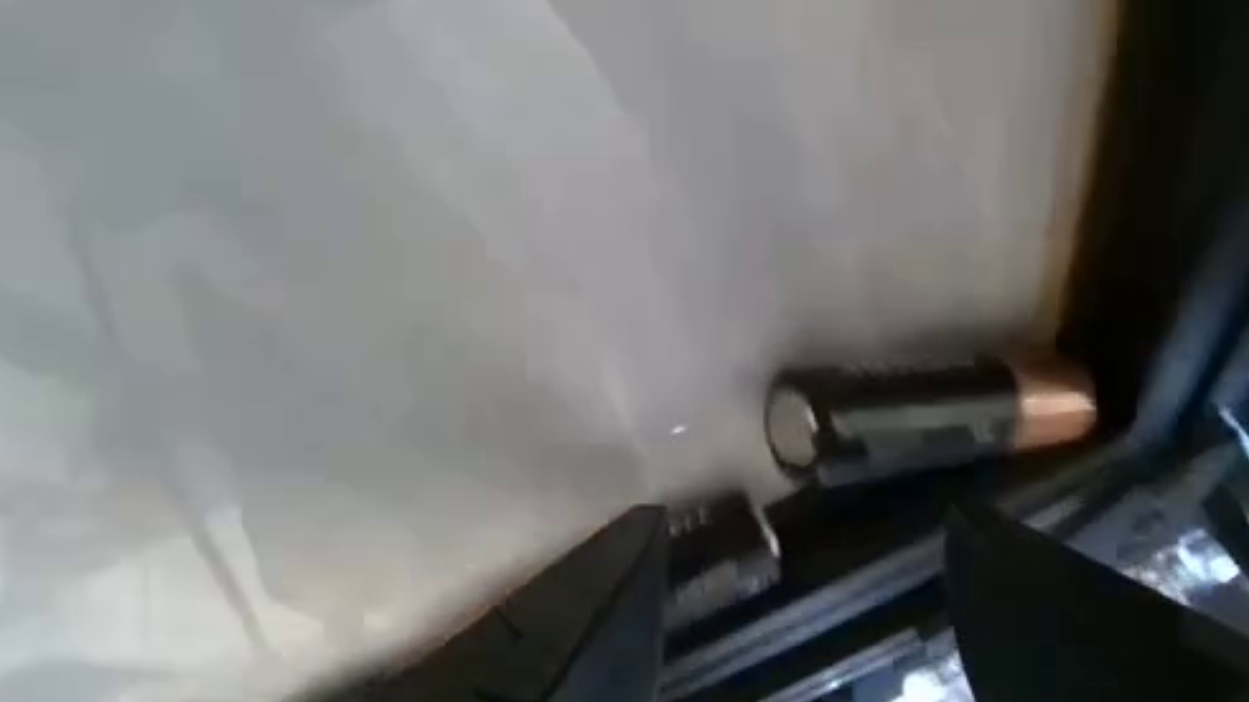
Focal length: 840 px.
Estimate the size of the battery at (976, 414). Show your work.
True size ≈ 4.7 cm
Endpoints: (766, 429), (1096, 406)
Size in pixels = √((1096 - 766)² + (429 - 406)²) = 331 px
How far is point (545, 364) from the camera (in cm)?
9.2
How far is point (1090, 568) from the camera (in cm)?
8.4
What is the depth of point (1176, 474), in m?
0.141
